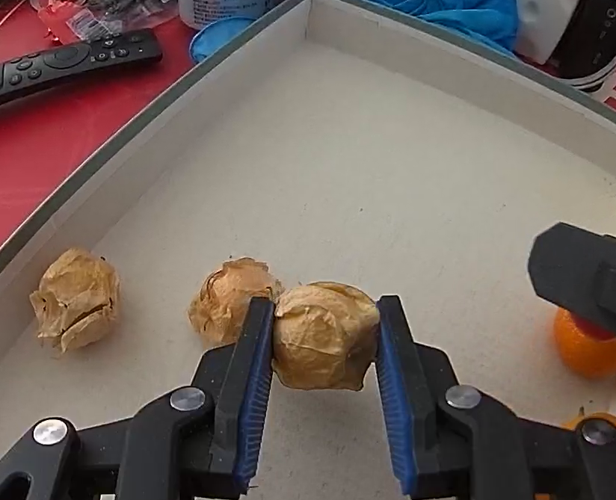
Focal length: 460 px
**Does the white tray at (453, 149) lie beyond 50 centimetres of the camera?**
No.

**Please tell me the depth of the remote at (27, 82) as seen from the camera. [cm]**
Estimated at 19.4 centimetres.

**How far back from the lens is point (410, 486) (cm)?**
It's about 6.9 centimetres away.

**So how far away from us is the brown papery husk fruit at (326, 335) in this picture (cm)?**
About 10.5 centimetres from the camera.

